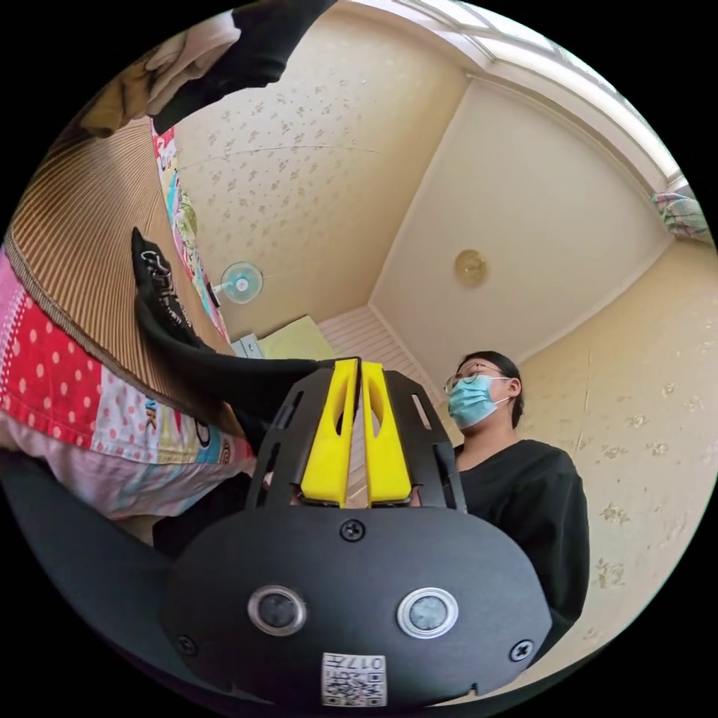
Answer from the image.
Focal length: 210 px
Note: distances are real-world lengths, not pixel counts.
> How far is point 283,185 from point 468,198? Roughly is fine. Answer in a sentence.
I'd say 1.9 m.
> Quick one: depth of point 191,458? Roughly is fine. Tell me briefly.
0.3 m or so.
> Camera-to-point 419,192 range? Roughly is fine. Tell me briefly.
Looks like 2.1 m.
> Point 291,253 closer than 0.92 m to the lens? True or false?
false
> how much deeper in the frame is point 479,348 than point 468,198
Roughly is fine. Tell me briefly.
Close to 0.8 m.
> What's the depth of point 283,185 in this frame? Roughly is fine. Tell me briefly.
1.3 m from the camera.
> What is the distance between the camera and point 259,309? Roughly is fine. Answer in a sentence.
I'd say 2.4 m.
